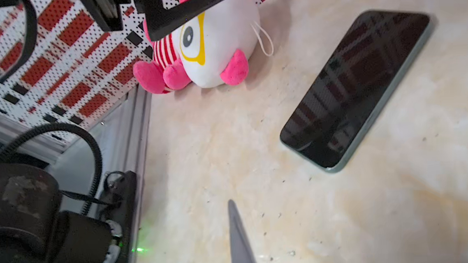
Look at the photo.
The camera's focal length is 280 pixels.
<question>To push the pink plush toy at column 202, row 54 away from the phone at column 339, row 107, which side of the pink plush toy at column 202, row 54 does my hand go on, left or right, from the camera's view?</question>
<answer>Right</answer>
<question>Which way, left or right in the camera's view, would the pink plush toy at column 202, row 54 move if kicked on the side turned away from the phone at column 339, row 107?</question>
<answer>Right</answer>
